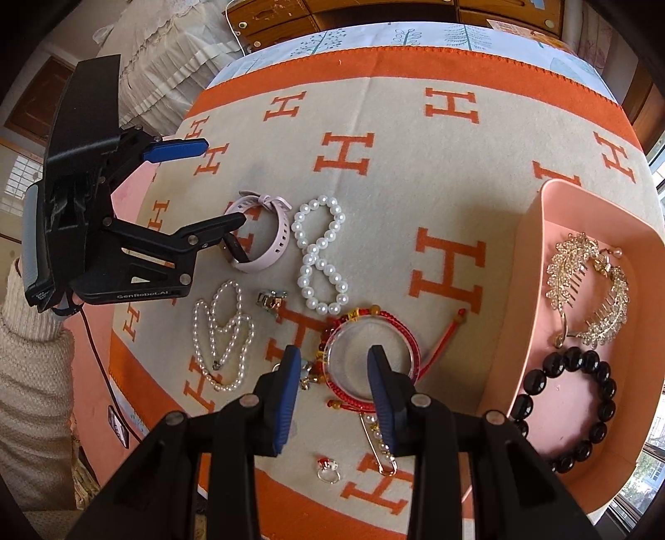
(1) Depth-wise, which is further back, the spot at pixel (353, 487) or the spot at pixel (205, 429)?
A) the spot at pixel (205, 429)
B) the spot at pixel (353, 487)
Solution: B)
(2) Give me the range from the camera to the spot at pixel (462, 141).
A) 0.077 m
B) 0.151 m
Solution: B)
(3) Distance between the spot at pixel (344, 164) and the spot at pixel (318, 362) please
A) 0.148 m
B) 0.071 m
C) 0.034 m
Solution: A)
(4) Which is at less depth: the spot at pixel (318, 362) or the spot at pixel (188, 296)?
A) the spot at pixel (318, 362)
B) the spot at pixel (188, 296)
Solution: A)
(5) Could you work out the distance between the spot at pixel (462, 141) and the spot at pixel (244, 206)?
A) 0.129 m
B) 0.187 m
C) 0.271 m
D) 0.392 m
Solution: B)
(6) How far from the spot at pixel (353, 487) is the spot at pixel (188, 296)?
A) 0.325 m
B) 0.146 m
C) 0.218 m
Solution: C)
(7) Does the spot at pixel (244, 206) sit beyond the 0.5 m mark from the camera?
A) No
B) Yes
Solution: A)
